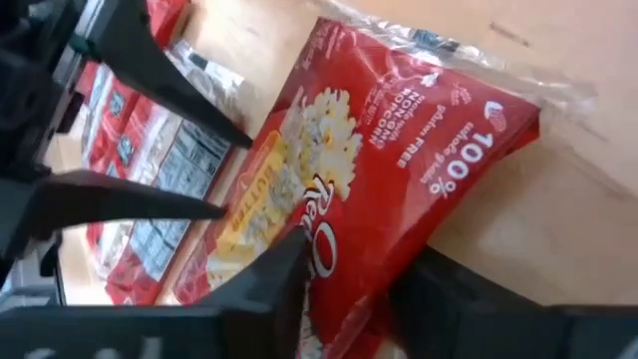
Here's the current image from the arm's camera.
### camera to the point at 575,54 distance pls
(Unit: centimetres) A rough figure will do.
8cm, roughly.

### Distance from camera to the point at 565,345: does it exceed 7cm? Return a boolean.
false

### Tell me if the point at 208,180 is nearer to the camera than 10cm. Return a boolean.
false

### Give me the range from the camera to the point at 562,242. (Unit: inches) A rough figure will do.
About 3in from the camera.

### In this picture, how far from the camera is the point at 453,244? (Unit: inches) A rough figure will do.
The camera is 4in from the point at 453,244.

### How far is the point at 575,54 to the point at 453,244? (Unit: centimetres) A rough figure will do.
It comes to 6cm.

